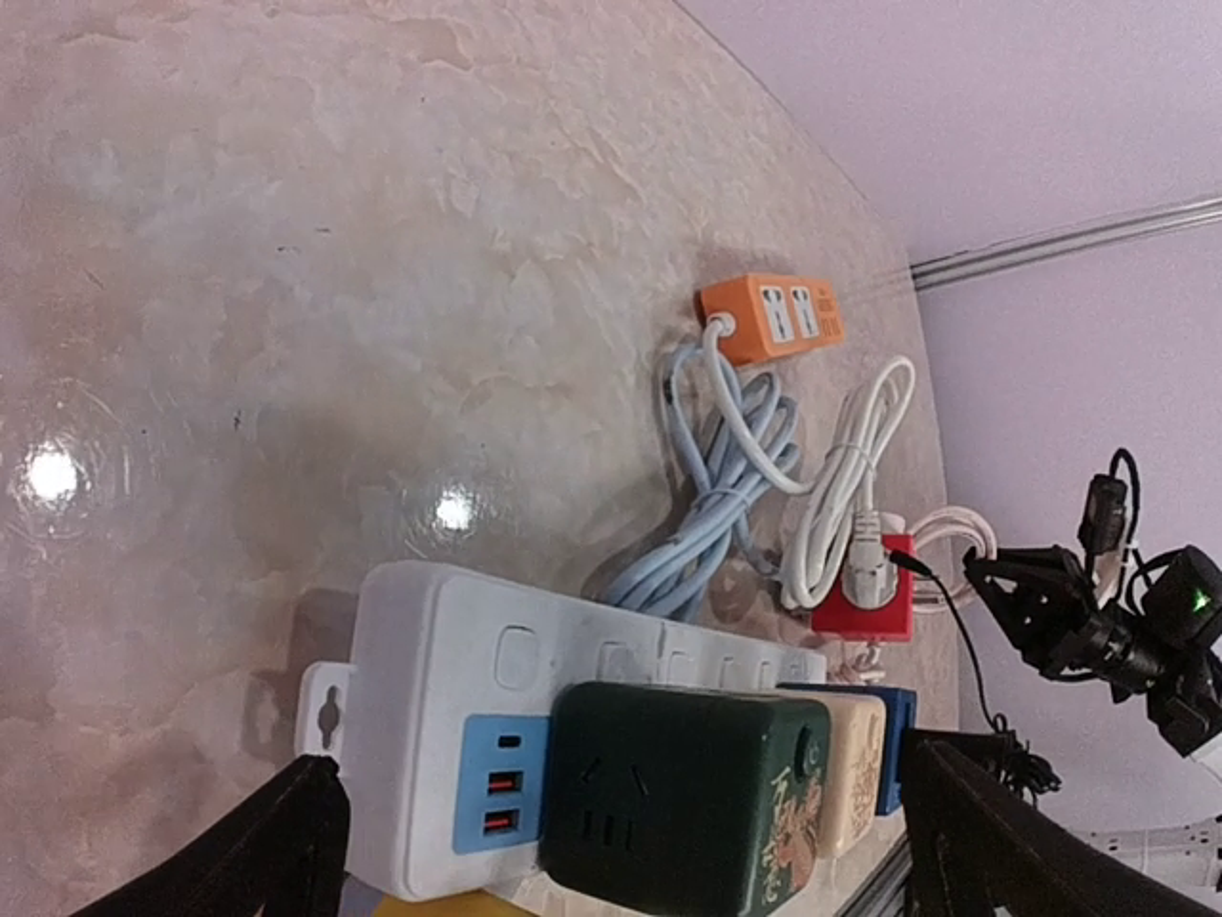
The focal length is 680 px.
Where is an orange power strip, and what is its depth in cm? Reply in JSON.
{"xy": [787, 316], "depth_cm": 39.6}
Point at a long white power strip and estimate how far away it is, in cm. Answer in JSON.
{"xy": [434, 715], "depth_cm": 13.4}
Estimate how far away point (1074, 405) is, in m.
0.763
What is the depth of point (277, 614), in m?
0.174
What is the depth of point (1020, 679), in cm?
75.3
